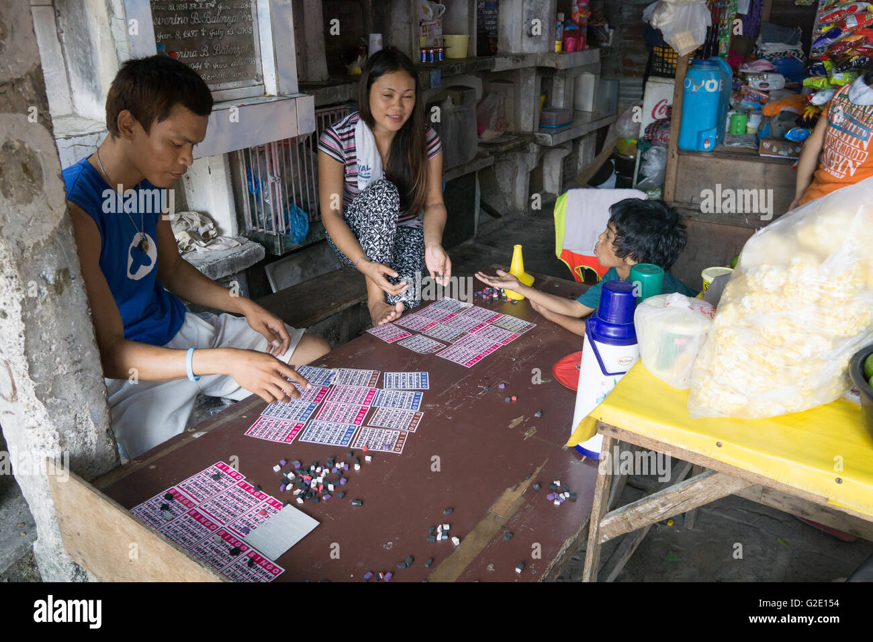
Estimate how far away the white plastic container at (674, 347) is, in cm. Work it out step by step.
Opposite edges: (699, 298), (668, 385)
Real span ≈ 19.3 cm
Span in pixels = √((699 - 668)² + (385 - 298)²) = 92 px
Focal length ≈ 650 px
Depth = focal length · real span / span in pixels = 650 · 19.3 / 92 = 136.4 cm
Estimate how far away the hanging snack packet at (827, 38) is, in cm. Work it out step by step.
Opposite edges: (812, 51), (841, 27)
Real span ≈ 21.4 cm
Span in pixels = √((841 - 812)² + (51 - 27)²) = 38 px
Depth = focal length · real span / span in pixels = 650 · 21.4 / 38 = 366.1 cm
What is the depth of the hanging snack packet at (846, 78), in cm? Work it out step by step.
Opposite edges: (828, 76), (856, 78)
Real span ≈ 14.5 cm
Span in pixels = √((856 - 828)² + (78 - 76)²) = 28 px
Depth = focal length · real span / span in pixels = 650 · 14.5 / 28 = 336.6 cm
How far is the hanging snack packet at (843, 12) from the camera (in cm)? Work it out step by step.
Opposite edges: (819, 21), (869, 3)
Real span ≈ 30.4 cm
Span in pixels = √((869 - 819)² + (21 - 3)²) = 53 px
Depth = focal length · real span / span in pixels = 650 · 30.4 / 53 = 372.8 cm
